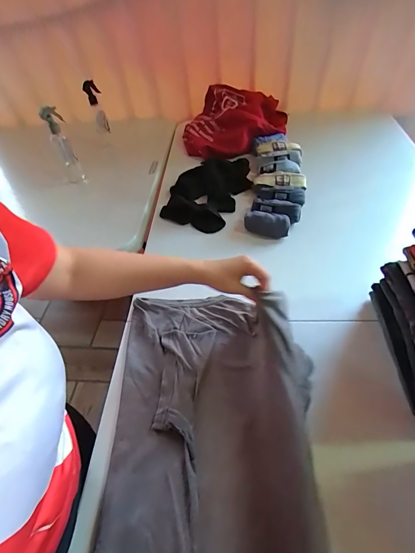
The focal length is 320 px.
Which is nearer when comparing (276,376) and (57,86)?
(276,376)

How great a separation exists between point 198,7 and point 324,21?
18.71 inches

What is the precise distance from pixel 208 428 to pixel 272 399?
108 mm

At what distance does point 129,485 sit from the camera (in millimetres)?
424

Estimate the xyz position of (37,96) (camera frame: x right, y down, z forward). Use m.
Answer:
(-0.655, -0.695, 1.229)

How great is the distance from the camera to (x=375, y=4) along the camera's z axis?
1.583 ft

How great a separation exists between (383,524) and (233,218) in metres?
0.630

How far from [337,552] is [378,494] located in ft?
0.312

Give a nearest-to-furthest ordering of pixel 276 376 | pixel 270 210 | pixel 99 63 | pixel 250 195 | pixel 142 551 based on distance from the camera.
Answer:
pixel 142 551 < pixel 276 376 < pixel 270 210 < pixel 250 195 < pixel 99 63

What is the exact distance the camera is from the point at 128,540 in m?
0.385

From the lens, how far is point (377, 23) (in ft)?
1.784

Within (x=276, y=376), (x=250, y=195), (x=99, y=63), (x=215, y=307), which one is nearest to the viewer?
(x=276, y=376)

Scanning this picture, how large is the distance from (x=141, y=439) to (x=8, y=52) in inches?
54.29

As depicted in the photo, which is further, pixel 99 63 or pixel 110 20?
pixel 99 63

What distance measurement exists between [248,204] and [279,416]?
1.723 ft

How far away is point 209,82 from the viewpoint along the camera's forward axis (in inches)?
42.32

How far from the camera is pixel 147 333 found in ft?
1.906

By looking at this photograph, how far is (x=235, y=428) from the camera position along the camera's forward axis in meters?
0.490

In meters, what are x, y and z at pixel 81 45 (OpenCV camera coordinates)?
(-0.426, -0.782, 1.077)

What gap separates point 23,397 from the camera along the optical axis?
21.8cm

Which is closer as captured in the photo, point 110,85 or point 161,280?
point 161,280

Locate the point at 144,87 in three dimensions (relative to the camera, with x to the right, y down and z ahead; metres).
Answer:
(-0.234, -0.696, 1.175)

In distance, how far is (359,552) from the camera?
1.391ft
